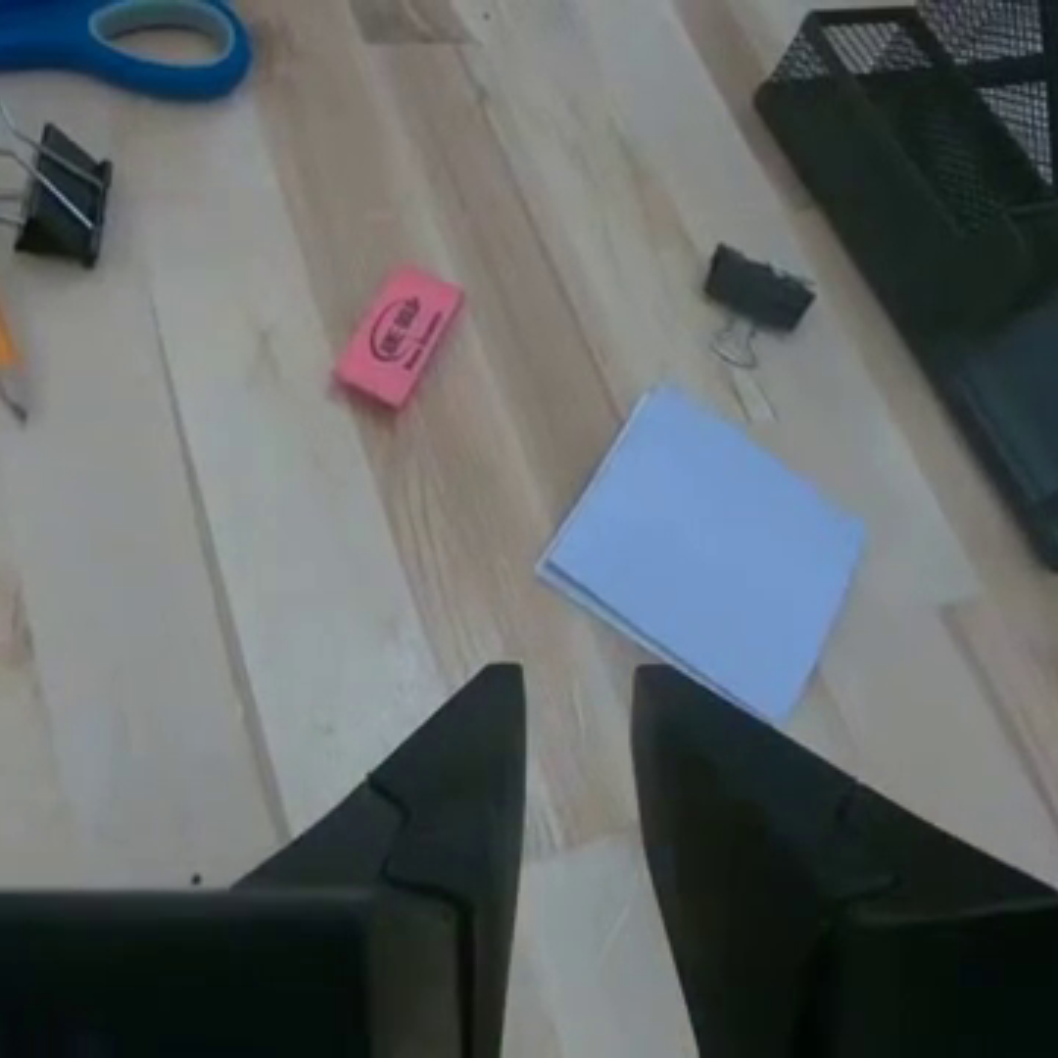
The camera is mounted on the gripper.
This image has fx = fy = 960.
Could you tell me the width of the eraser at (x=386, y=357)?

2.2 cm

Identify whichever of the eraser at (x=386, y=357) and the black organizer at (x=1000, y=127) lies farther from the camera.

the black organizer

